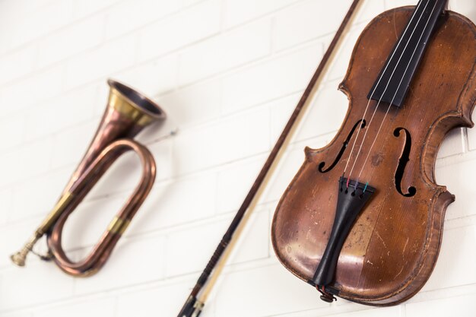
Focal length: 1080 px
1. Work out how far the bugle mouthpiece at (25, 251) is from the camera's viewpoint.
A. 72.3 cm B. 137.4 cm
B
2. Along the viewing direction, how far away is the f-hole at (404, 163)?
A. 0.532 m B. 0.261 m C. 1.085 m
C
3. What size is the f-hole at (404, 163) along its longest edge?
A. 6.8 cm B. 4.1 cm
A
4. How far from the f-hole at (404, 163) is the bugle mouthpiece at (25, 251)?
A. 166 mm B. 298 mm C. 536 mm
C
